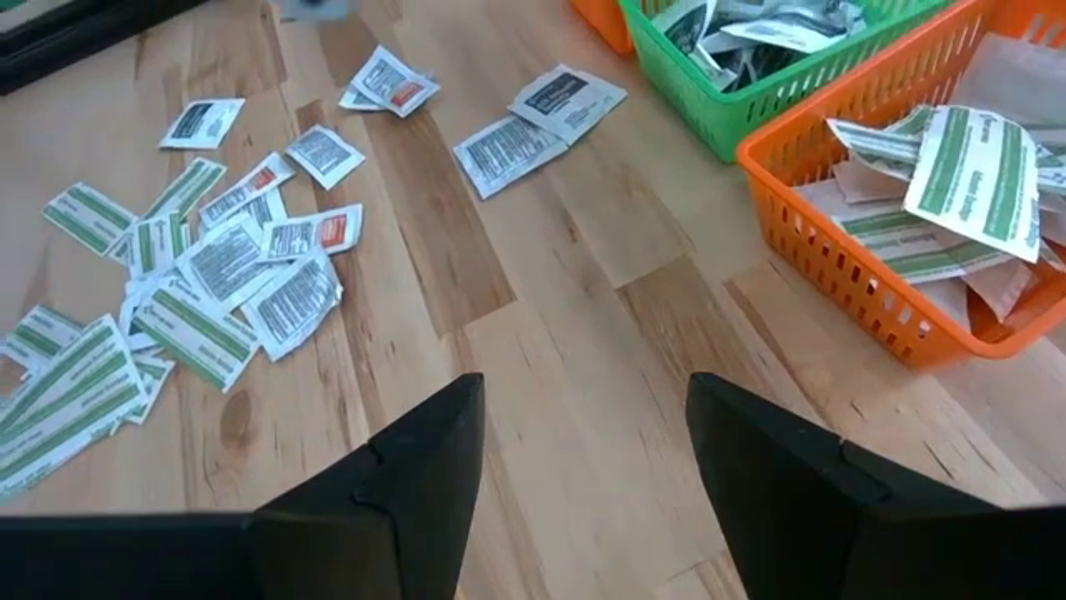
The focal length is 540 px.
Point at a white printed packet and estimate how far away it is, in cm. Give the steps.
Location: (327, 157)
Opposite edges: (308, 171), (341, 138)
Apparent size = √((341 − 308)² + (171 − 138)²) = 47 px
Real size ≈ 3.1 cm
Distance from the camera = focal length × real size / apparent size = 540 × 3.1 / 47 = 35.6 cm
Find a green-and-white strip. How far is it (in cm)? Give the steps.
Location: (205, 339)
Opposite edges: (176, 359), (212, 309)
Apparent size = √((212 − 176)² + (359 − 309)²) = 62 px
Real size ≈ 3.2 cm
Distance from the camera = focal length × real size / apparent size = 540 × 3.2 / 62 = 27.9 cm
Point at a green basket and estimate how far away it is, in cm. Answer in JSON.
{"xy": [723, 115], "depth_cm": 23.3}
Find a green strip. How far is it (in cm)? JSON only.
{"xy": [75, 192], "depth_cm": 39.5}
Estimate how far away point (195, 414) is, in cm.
27.5
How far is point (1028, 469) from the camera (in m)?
0.185
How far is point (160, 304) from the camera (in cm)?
31.2
